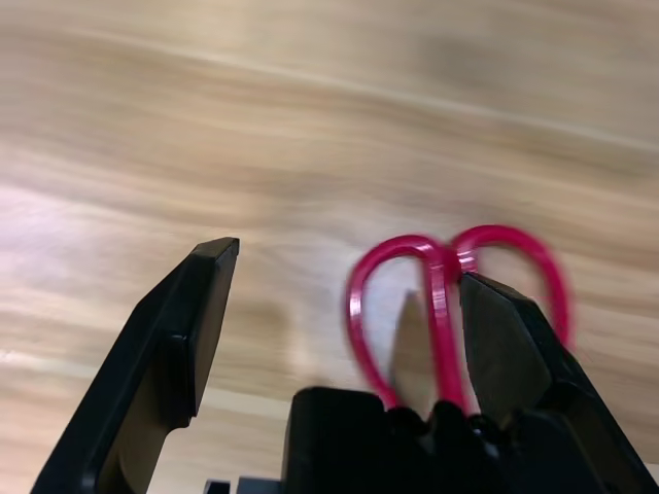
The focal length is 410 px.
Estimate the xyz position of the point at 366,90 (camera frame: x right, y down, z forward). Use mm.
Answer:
(17, -67, 169)

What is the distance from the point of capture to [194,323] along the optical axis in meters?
0.081

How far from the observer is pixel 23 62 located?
0.171 meters

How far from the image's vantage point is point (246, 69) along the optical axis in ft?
0.560

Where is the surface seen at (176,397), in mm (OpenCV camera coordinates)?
(-31, 31, 86)

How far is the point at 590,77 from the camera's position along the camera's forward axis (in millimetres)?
171

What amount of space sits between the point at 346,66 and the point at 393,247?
82mm

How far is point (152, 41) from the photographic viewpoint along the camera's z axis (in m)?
0.173

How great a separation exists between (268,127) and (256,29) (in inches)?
1.85

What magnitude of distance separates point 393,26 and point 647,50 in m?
0.111

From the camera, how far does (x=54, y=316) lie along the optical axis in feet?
0.488

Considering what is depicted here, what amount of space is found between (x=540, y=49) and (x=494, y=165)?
0.059 metres

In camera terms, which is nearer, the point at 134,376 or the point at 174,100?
the point at 134,376

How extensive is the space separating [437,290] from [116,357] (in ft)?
0.356

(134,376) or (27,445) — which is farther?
(27,445)

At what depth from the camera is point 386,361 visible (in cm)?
14.7

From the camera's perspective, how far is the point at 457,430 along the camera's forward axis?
62mm

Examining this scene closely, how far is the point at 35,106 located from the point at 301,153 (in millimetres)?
112

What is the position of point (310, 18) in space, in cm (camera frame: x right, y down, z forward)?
(-0.6, -10.2, 17.6)

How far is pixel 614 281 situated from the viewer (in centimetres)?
15.4
